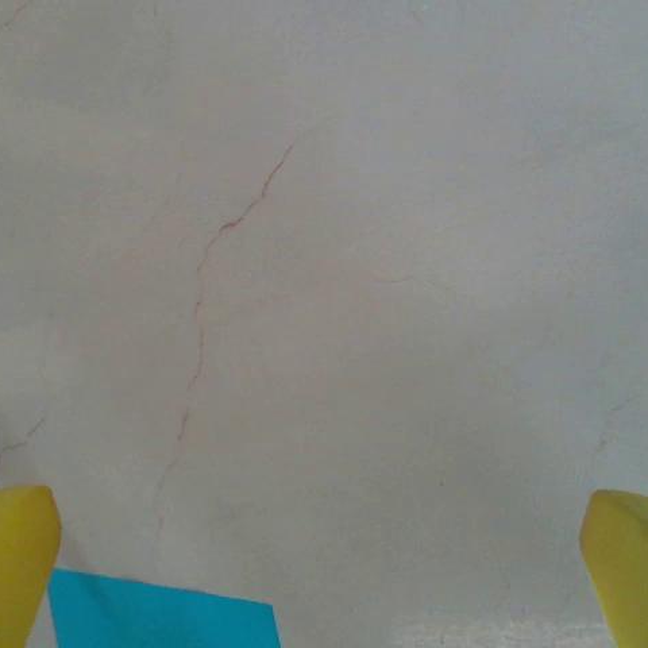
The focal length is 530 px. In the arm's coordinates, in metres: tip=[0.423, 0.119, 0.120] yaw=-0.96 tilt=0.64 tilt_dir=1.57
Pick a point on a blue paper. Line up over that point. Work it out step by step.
Blue paper: pixel (97, 610)
Spot straight below the gripper: (479, 391)
Error right in the image ≈ -0.224 m
Error up in the image ≈ -0.168 m
Image right, in the arm's axes = (cos(yaw), sin(yaw)) = (cos(-0.96), sin(-0.96)) = (0.574, -0.819)
Image up, in the arm's axes = (-sin(yaw), cos(yaw)) = (0.819, 0.574)
Move = error right × image right + error up × image up = -0.224 × (0.574, -0.819) + (-0.168) × (0.819, 0.574) = (-0.266, 0.087) m
Target = tip + move = (0.423, 0.119) + (-0.266, 0.087) = (0.157, 0.206) m
Distance to move = √((-0.266)² + 0.087²) = 0.280 m
Already lined up (within 0.02 m)? 0.280 ≥ 0.02, so no
